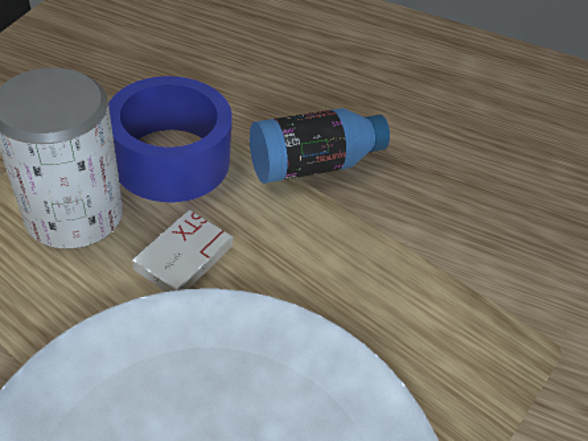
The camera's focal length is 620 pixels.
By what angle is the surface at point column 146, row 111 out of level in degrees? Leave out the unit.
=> 90
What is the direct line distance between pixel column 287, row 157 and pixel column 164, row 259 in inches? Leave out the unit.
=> 5.0
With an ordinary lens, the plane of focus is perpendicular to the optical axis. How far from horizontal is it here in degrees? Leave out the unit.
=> 42
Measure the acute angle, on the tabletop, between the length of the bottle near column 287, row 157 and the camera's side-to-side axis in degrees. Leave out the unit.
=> 20
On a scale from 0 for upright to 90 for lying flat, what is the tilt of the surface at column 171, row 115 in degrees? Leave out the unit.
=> 0
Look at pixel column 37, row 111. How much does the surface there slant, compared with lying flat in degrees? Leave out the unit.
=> 0
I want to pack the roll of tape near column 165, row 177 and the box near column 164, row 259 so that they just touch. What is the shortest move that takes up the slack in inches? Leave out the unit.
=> 0.8
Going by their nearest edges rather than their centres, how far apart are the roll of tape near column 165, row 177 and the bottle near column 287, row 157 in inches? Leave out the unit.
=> 0.6
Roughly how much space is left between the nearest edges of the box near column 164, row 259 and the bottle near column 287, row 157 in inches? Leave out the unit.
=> 2.4
